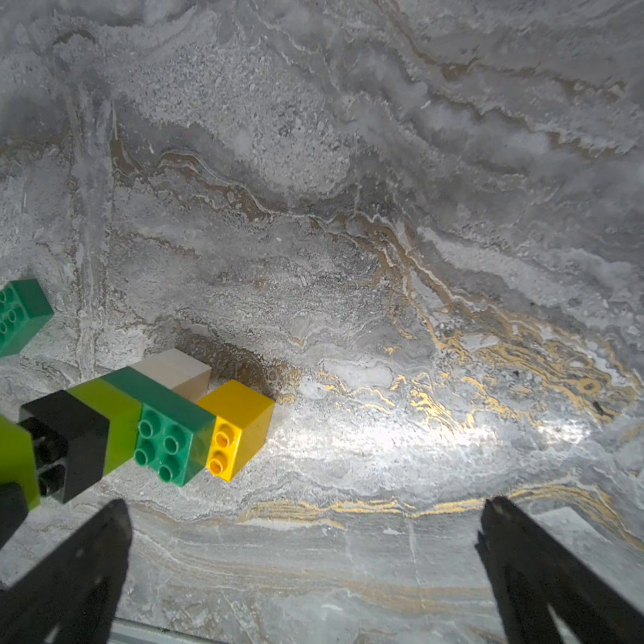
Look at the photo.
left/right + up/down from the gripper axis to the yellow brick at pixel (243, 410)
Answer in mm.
Left: 40 millimeters, then down: 47 millimeters
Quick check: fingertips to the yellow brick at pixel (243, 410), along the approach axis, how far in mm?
Approx. 96 millimeters
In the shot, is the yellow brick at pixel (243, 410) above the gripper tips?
Yes
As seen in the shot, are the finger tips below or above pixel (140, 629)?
Above
